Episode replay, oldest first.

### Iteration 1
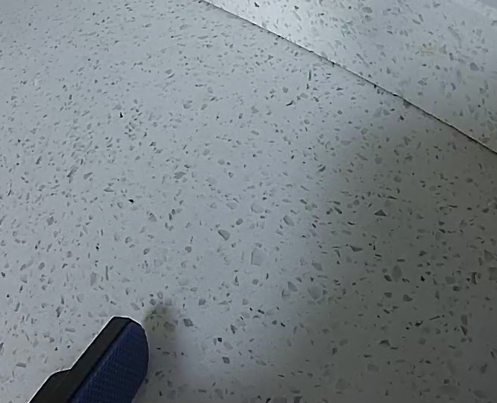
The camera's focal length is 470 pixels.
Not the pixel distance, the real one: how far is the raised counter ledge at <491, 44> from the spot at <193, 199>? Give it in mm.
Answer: Approx. 94 millimetres
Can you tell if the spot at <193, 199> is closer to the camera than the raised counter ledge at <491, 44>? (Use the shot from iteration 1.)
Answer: No

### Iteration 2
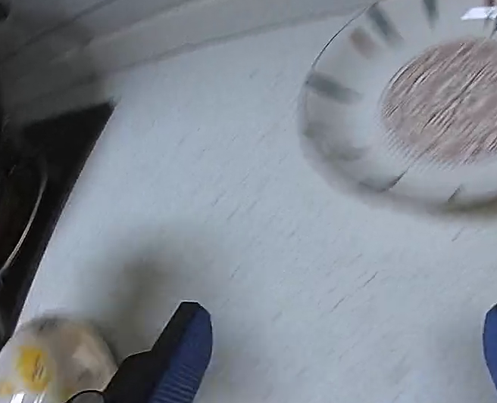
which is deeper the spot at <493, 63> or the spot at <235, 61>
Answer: The spot at <235, 61>
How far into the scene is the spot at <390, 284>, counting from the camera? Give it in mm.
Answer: Approx. 216 millimetres
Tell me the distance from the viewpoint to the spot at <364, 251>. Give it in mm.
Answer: Approx. 234 millimetres

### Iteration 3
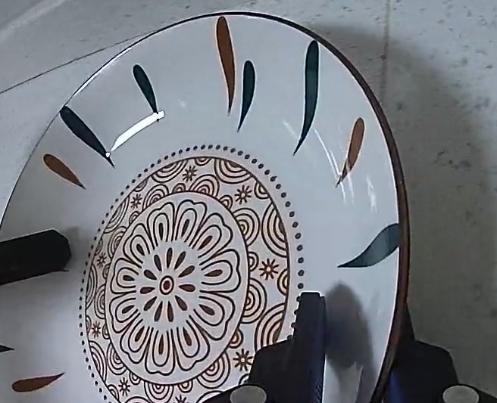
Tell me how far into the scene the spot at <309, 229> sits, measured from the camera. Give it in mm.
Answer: Approx. 141 millimetres
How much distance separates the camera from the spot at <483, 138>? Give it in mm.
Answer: Approx. 123 millimetres
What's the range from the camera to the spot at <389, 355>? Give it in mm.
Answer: Approx. 90 millimetres
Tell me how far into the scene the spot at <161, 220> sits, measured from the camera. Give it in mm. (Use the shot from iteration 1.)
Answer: Approx. 134 millimetres
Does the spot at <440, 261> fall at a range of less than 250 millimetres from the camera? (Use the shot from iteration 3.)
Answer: Yes

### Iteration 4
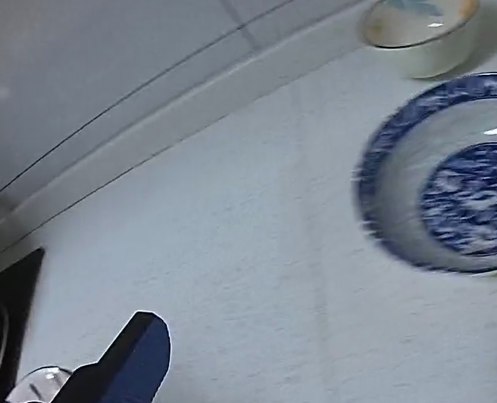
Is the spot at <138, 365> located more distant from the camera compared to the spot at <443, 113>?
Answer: No
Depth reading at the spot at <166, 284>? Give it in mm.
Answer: Approx. 426 millimetres

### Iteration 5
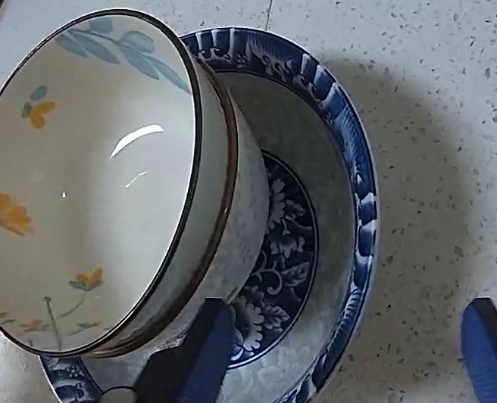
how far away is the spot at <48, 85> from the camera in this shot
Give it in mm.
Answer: Approx. 167 millimetres
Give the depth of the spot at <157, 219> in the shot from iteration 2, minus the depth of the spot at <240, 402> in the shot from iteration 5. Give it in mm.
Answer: 187 millimetres
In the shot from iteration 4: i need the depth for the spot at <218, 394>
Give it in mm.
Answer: Approx. 317 millimetres
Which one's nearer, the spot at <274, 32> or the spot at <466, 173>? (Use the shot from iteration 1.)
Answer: The spot at <466, 173>
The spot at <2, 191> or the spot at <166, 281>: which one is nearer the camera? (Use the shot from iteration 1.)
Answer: The spot at <166, 281>
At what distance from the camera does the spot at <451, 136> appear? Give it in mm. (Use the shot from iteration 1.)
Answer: Approx. 134 millimetres
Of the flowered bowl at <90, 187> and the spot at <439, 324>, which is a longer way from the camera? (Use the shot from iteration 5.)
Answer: The flowered bowl at <90, 187>
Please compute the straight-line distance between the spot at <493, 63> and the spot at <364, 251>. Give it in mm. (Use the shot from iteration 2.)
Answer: Approx. 152 millimetres
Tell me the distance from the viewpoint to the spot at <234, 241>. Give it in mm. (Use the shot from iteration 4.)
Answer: Approx. 408 millimetres
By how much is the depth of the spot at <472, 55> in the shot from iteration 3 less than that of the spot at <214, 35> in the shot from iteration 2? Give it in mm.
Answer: 317 millimetres
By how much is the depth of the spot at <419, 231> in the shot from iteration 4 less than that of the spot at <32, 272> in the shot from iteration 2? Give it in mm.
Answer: 121 millimetres
